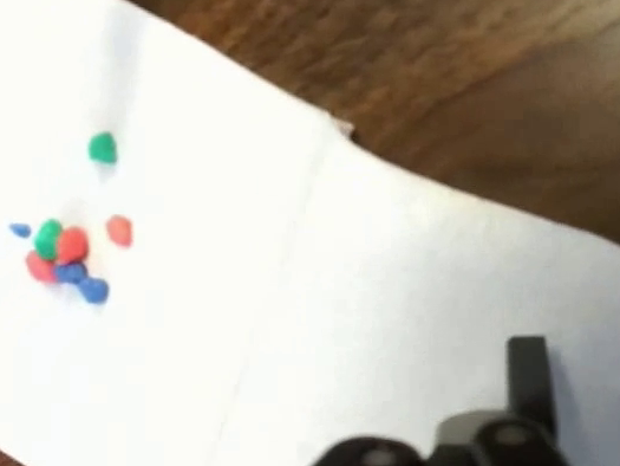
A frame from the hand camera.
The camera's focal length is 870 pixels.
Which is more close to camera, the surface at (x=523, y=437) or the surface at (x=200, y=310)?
The surface at (x=523, y=437), I think.
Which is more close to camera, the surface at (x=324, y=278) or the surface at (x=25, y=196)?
The surface at (x=324, y=278), I think.
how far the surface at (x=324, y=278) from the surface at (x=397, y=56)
Roughly 50 mm.
